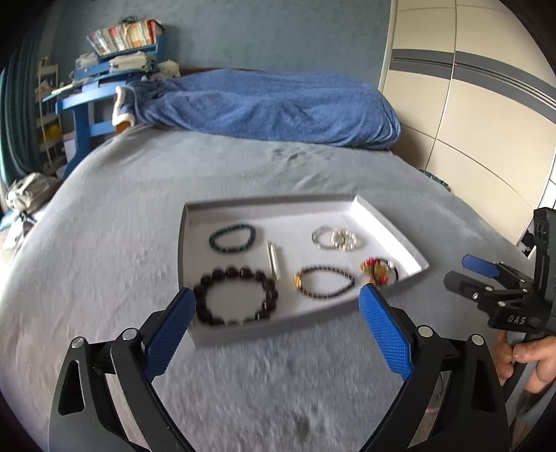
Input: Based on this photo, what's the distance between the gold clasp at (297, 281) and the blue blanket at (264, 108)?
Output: Measured point to point, the gold clasp at (297, 281) and the blue blanket at (264, 108) are 83.0 cm apart.
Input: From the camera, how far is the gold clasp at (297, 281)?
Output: Looking through the camera, the gold clasp at (297, 281) is about 23.2 cm away.
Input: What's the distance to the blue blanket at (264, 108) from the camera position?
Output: From the viewpoint of this photo, the blue blanket at (264, 108) is 82.0 cm away.
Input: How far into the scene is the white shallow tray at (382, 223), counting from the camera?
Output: The camera sees the white shallow tray at (382, 223) at a depth of 32.1 cm.
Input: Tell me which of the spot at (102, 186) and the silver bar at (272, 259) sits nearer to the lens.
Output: Out of the spot at (102, 186) and the silver bar at (272, 259), closest to the camera is the silver bar at (272, 259).
